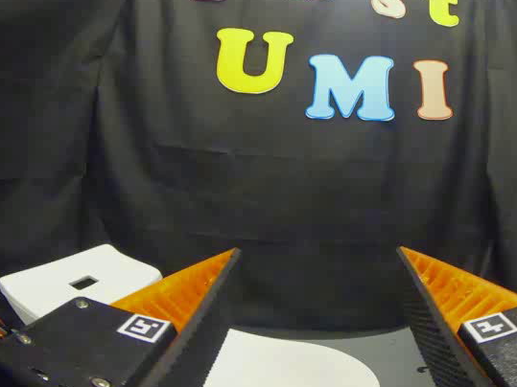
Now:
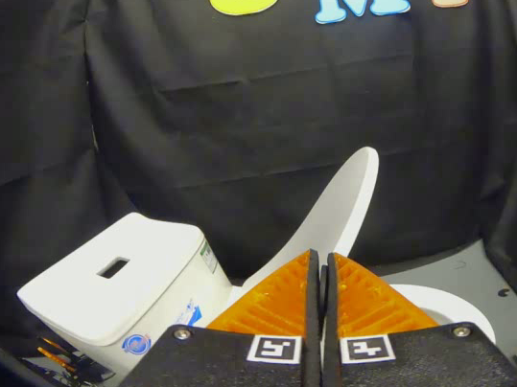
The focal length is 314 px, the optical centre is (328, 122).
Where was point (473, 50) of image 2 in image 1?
[445, 162]
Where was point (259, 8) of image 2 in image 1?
[258, 90]
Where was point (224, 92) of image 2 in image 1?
[209, 159]
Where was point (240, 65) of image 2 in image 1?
[228, 139]
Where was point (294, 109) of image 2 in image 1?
[267, 188]
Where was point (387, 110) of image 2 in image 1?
[351, 207]
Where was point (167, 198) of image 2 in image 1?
[137, 236]
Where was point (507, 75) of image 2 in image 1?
[473, 187]
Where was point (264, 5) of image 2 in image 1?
[263, 88]
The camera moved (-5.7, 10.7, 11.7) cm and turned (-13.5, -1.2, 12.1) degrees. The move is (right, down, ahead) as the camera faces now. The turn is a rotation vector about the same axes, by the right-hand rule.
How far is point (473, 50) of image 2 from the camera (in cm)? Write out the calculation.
In image 1: (445, 162)
Lens distortion: too large to triangulate
Estimated depth ≈ 113.4 cm
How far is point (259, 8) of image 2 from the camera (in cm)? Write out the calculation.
In image 1: (258, 90)
Lens distortion: too large to triangulate
Estimated depth ≈ 108.6 cm
